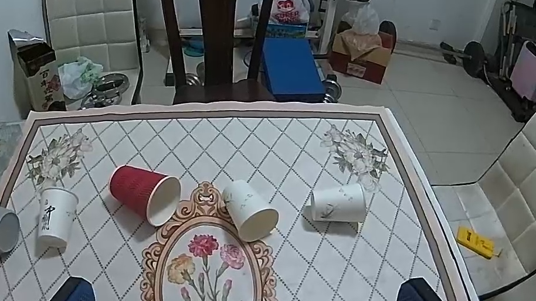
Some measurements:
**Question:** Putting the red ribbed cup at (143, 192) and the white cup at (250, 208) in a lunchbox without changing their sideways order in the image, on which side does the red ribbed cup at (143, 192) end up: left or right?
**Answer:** Left.

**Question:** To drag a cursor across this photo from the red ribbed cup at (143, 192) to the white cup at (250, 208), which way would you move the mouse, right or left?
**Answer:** Right.

